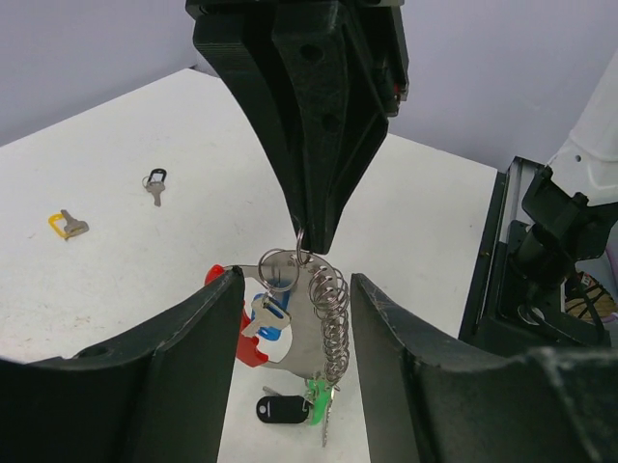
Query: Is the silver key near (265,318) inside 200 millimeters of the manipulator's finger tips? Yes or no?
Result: yes
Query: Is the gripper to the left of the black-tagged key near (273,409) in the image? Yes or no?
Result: no
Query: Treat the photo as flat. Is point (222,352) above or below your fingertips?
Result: below
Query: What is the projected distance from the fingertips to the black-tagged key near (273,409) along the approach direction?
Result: approx. 1.0 centimeters
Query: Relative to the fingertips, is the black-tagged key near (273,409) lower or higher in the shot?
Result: lower
